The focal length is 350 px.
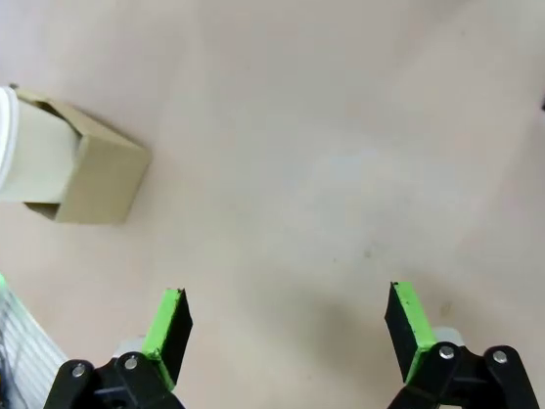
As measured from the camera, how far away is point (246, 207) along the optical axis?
0.308 meters

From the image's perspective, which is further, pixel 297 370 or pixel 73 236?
pixel 73 236

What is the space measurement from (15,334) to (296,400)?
0.682 metres

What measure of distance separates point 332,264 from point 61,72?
42.4 centimetres

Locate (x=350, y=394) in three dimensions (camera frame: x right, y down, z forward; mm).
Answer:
(67, 162, 269)

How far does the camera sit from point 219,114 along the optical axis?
32.2 centimetres

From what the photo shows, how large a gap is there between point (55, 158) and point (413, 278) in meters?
0.295

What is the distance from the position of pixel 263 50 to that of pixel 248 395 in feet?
1.056

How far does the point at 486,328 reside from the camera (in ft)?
0.784

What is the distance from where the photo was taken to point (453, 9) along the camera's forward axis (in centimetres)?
26.1

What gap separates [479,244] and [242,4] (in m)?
0.315

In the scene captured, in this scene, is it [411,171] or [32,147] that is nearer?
[32,147]

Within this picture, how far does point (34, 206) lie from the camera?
0.861 feet

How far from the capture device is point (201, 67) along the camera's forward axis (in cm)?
33.2

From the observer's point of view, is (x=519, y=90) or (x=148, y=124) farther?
(x=148, y=124)

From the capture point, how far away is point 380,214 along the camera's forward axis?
27.3 centimetres

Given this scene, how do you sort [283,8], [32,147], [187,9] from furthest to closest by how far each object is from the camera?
[187,9]
[283,8]
[32,147]

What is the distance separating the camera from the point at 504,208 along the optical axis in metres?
0.242

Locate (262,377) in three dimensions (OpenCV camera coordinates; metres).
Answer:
(-0.008, 0.154, 0.293)

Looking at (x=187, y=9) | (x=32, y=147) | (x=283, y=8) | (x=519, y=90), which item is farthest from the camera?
(x=187, y=9)

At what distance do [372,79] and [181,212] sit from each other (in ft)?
0.686

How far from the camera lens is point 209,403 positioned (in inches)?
12.09

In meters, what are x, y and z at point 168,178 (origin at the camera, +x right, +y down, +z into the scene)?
(-0.100, -0.025, 0.334)
